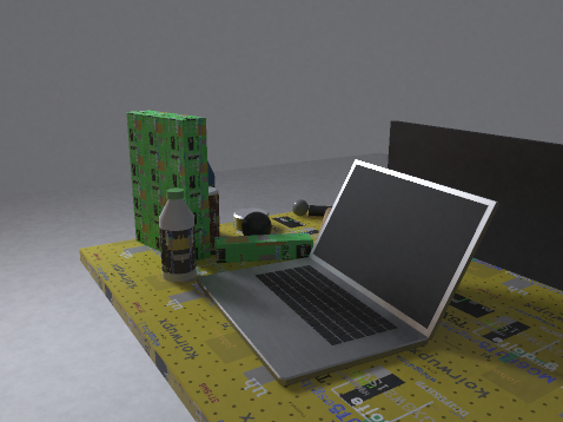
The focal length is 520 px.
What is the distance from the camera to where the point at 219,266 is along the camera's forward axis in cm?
100.4

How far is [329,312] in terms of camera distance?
0.797m

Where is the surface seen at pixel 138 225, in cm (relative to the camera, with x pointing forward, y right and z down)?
(112.1, -30.6, 3.2)

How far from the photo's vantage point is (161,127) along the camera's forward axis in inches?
38.87

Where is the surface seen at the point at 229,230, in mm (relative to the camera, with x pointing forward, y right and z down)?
(1217, -122, 45)

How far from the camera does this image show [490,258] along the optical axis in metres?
1.276

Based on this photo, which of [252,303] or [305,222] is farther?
[305,222]

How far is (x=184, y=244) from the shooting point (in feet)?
3.019

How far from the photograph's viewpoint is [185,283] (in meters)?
0.929

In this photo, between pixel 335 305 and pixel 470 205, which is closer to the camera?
pixel 470 205

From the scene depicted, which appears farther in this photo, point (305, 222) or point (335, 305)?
point (305, 222)

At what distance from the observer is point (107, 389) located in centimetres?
205.5

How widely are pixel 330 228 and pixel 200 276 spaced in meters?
0.261

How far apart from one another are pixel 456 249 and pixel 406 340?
147mm

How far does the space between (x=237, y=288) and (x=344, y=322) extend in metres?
0.206

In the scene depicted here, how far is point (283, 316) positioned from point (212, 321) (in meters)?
0.108

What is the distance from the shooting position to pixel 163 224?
912mm
